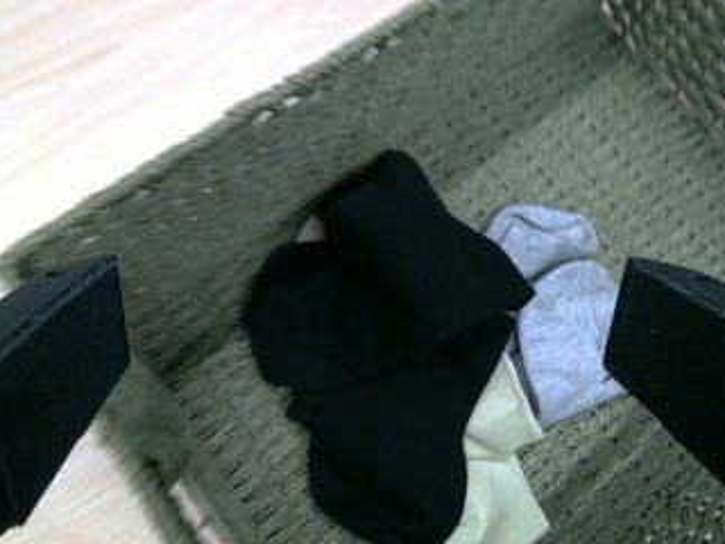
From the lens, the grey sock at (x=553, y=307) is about 26 centimetres away.
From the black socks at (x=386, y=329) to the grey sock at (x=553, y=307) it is 9 centimetres.
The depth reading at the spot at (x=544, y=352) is 26 centimetres.
